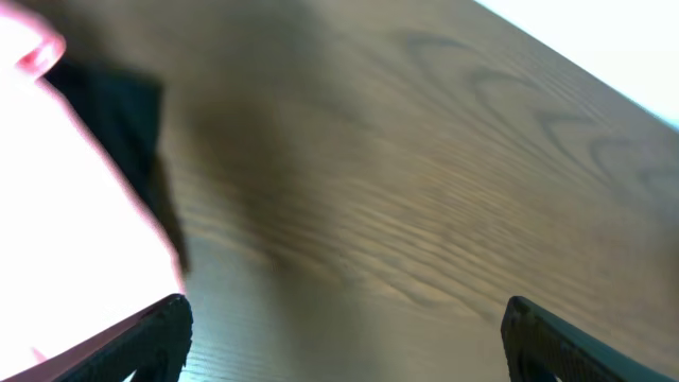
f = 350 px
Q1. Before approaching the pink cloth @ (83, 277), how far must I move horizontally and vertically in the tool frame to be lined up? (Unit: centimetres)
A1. 14.8 centimeters to the left, 5.8 centimeters down

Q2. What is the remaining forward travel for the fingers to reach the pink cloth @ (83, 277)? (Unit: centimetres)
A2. 8.3 centimeters

